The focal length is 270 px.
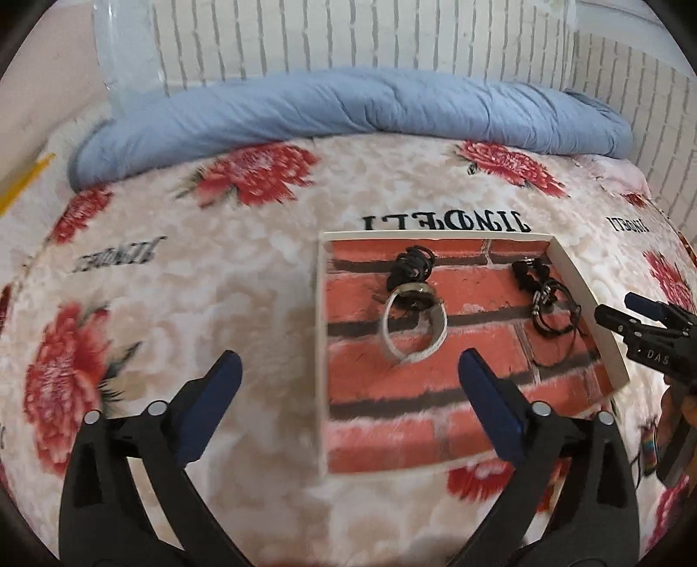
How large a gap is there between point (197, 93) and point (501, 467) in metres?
0.985

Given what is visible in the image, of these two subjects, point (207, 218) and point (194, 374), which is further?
point (207, 218)

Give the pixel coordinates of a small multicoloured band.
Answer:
[647,449]

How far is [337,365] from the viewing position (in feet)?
0.743

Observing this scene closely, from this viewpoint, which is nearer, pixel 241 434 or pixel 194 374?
pixel 241 434

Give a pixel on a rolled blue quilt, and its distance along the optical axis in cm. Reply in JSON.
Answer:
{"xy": [348, 109], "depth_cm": 53.4}

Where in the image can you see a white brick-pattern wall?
[370, 34]

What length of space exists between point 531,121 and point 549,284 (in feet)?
2.008

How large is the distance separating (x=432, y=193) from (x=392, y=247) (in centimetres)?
16.6

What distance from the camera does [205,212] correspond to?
0.389 m

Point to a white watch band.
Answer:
(412, 331)

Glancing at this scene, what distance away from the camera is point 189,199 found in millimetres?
424

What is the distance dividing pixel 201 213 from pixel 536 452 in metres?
0.476

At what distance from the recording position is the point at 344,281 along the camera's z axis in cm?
29.0

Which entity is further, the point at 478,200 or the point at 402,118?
the point at 402,118

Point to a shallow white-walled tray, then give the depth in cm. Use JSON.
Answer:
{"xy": [579, 297], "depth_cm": 25.6}

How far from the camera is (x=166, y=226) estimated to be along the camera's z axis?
37.2 centimetres

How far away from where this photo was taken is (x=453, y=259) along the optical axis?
31.3 centimetres

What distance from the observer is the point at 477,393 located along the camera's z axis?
0.089m

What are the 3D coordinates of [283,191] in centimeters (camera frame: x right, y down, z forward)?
(-10.8, -14.3, 42.2)

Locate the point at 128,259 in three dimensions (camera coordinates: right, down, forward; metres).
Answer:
(-0.349, -0.029, 0.321)

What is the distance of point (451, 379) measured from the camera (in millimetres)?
215
